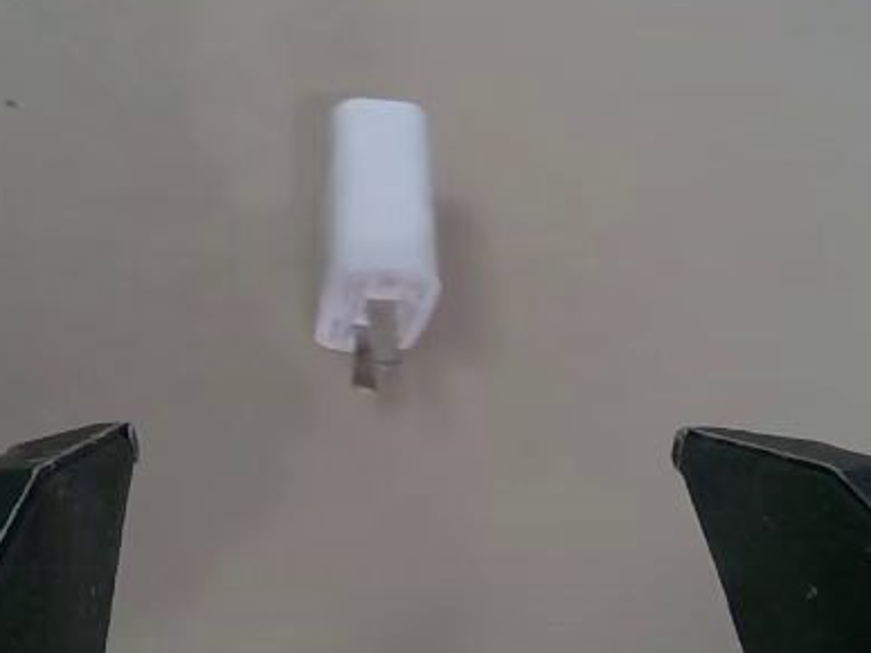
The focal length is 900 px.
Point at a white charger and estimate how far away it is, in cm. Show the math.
Pixel: (381, 242)
Edge pixels: (328, 240), (435, 250)
Size in pixels = √((435 - 328)² + (250 - 240)²) = 107 px
Actual size ≈ 2.4 cm
Depth = focal length · actual size / size in pixels = 900 · 2.4 / 107 = 20.2 cm
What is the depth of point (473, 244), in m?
0.227
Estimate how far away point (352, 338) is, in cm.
20.4
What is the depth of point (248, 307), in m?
0.209
